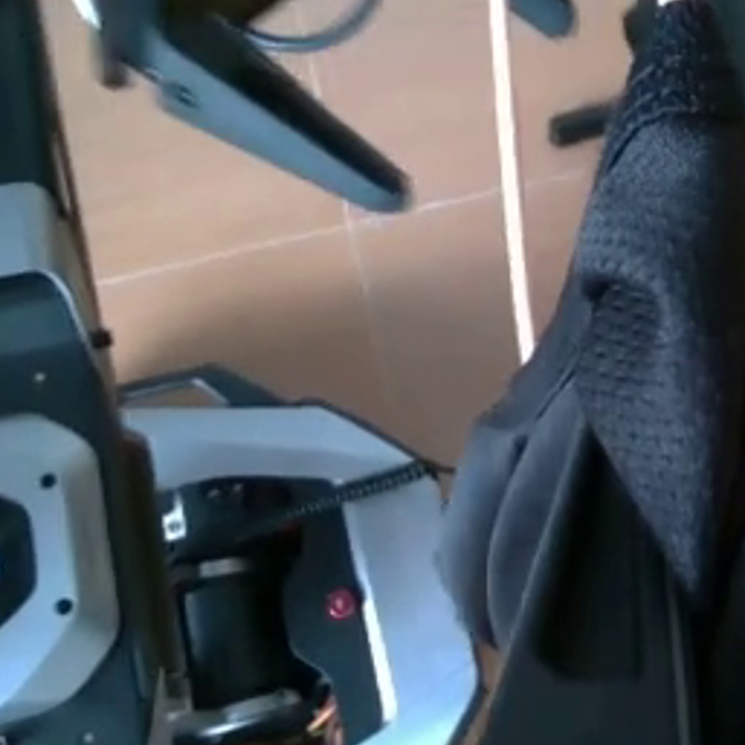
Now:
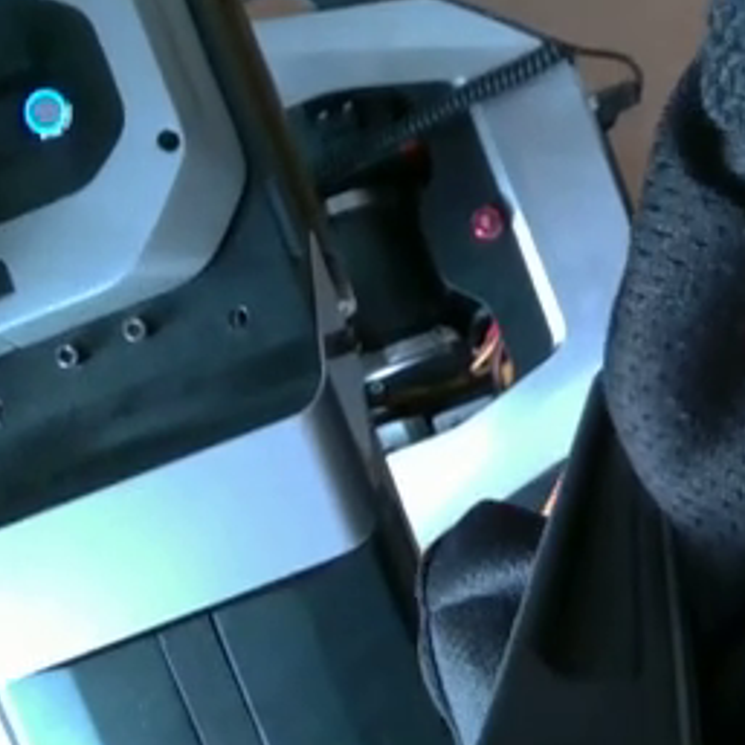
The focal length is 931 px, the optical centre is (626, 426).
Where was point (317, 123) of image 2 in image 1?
[207, 499]
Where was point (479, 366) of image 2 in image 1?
[316, 727]
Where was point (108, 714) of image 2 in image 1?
out of view
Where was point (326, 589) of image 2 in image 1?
out of view
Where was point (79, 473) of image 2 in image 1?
out of view
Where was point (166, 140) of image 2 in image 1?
[62, 606]
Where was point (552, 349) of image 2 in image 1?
[382, 724]
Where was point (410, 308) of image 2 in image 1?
[260, 669]
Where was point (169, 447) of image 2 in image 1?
out of view
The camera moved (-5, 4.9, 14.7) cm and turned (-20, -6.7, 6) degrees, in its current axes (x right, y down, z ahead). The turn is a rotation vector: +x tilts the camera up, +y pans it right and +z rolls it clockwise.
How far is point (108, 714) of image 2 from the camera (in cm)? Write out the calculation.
Match in image 1: out of view, so can't triangulate
Depth ≈ 32.1 cm
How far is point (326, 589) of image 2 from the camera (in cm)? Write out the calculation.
Match in image 1: out of view, so can't triangulate
Depth ≈ 32.2 cm
